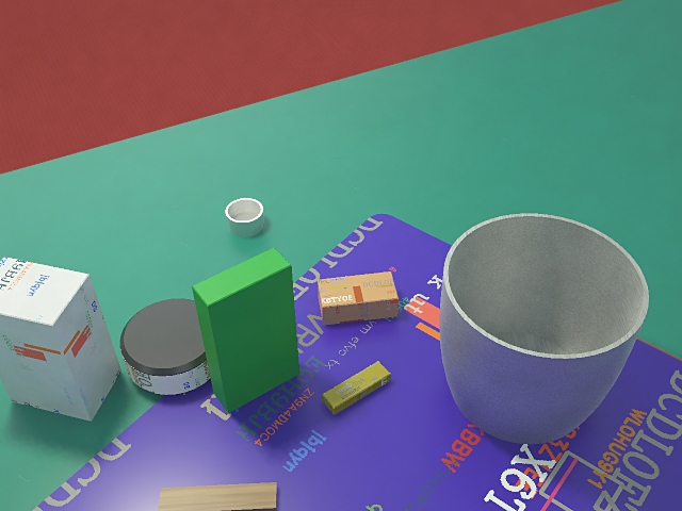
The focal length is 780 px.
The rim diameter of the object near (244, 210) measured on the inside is 34 mm.
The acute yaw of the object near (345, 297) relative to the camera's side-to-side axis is 8 degrees.
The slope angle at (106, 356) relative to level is 90 degrees.
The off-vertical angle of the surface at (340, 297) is 90 degrees.
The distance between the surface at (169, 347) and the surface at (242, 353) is 78 mm.
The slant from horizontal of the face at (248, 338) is 90 degrees.
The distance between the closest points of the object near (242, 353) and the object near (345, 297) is 48 mm.
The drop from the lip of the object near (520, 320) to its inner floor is 125 mm.
